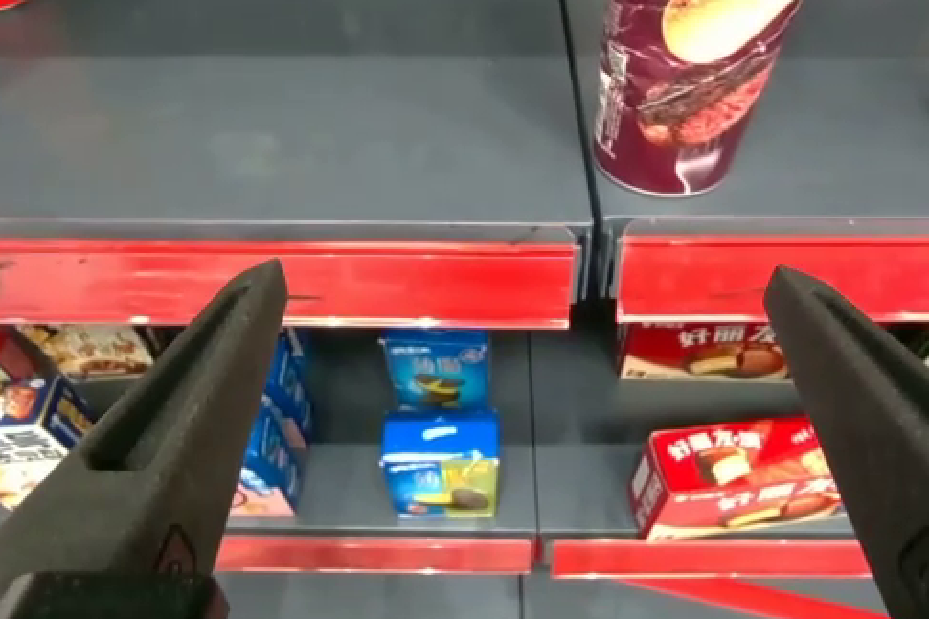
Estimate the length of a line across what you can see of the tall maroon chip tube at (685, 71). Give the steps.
Actual size ~ 6.4 cm
Edge pixels: (601, 63), (767, 80)
Size in pixels = sqrt((767 - 601)**2 + (80 - 63)**2) = 167 px
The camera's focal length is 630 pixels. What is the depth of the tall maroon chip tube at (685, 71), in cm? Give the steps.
Depth = focal length * actual size / size in pixels = 630 * 6.4 / 167 = 24.1 cm
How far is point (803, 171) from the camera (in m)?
0.288
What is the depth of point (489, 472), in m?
0.521
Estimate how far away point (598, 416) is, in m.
0.664
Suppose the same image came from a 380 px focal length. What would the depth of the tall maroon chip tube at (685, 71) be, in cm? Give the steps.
Depth = focal length * actual size / size in pixels = 380 * 6.4 / 167 = 14.6 cm
